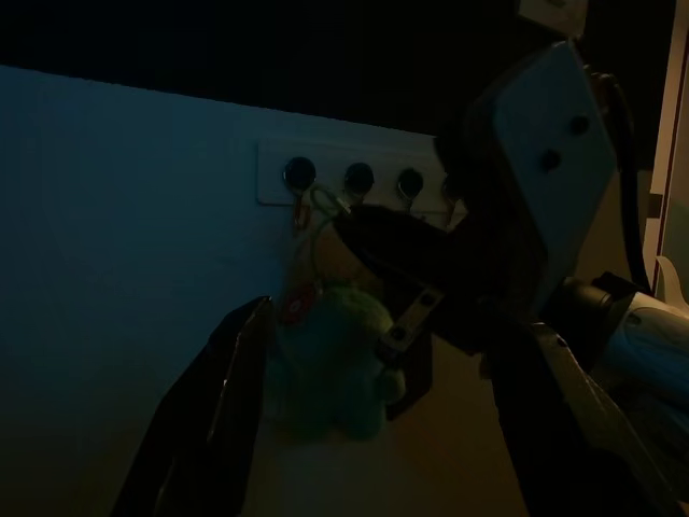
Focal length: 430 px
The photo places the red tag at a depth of 24 cm.
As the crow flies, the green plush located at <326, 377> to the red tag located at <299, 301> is 4 cm.
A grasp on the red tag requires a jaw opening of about 3 cm.
